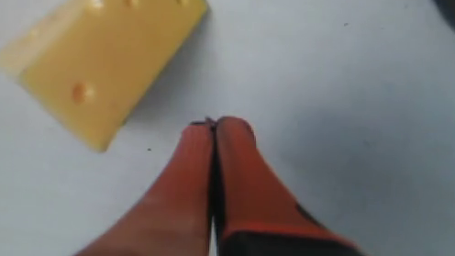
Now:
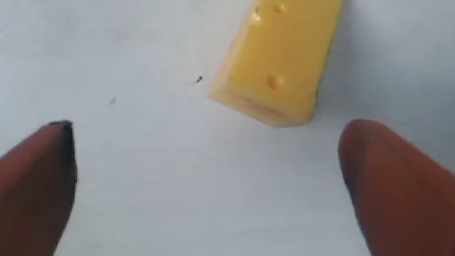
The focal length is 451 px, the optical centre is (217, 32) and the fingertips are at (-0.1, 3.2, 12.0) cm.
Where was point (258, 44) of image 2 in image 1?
[84, 36]
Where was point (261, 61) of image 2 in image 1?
[78, 60]
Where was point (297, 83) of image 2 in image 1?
[107, 103]
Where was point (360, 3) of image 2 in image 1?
[215, 26]
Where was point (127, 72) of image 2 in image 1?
out of view
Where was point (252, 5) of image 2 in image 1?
out of view
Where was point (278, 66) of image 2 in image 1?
[95, 72]
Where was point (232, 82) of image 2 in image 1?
[25, 77]
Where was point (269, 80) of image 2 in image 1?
[76, 87]
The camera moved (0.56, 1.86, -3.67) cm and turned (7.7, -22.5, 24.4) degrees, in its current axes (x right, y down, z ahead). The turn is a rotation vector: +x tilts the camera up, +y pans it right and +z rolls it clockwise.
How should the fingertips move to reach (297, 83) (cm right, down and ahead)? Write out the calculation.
Match in image 1: (107, 103)
Lens distortion: small
Corrected for the turn = (107, 103) rotated by (-7.7, 22.5, -24.4) degrees = (335, 168)
Shift in y = 168 - 83 = 85 px
Pixels from centre = 168 - 32 = 136 px
Depth = (focal length · move down - pixels from centre · move ahead) / shift = (451 · 1.86 - 136 · (-3.67)) / 85 = (838.86 - (-499.12)) / 85 = 1337.98 / 85 = 15.7 cm
Right of the camera = (x - centre x) · depth / focal length = (297 - 217) · 15.7 / 451 = 2.8 cm
Down from the camera = (y - centre y) · depth / focal length = (83 - 32) · 15.7 / 451 = 1.8 cm
From the fingertips = (right, down, depth) - fingertips = (2.8, 1.8, 15.7) - (-0.1, 3.2, 12.0) = (2.9, -1.4, 3.7) cm
If I closed now, would that point be between the fingertips? no
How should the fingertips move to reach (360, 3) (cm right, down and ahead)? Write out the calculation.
Match in image 1: (215, 26)
Lens distortion: small
Corrected for the turn = (215, 26) rotated by (-7.7, 22.5, -24.4) degrees = (408, 49)
Shift in x = 408 - 360 = 48 px
Pixels from centre = 408 - 217 = 191 px
Depth = (focal length · move right - pixels from centre · move ahead) / shift = (451 · 0.56 - 191 · (-3.67)) / 48 = (252.56 - (-700.97)) / 48 = 953.53 / 48 = 19.9 cm
Right of the camera = (x - centre x) · depth / focal length = (360 - 217) · 19.9 / 451 = 6.3 cm
Down from the camera = (y - centre y) · depth / focal length = (3 - 32) · 19.9 / 451 = -1.3 cm
From the fingertips = (right, down, depth) - fingertips = (6.3, -1.3, 19.9) - (-0.1, 3.2, 12.0) = (6.4, -4.5, 7.9) cm
If I closed now, would that point be between the fingertips? no
